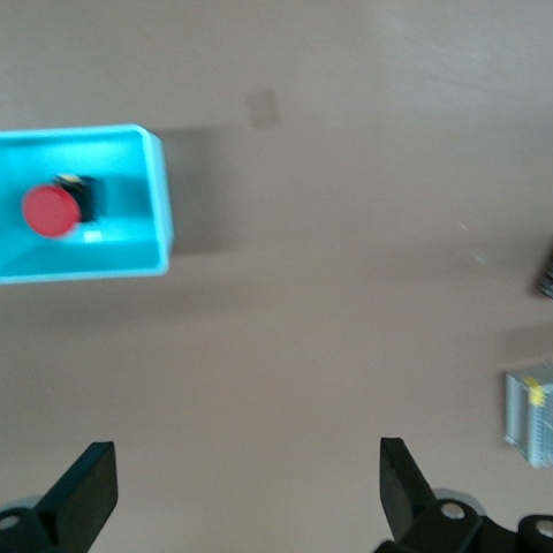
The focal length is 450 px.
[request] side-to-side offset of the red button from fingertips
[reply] Left 150 mm
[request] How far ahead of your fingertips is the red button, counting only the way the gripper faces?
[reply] 156 mm
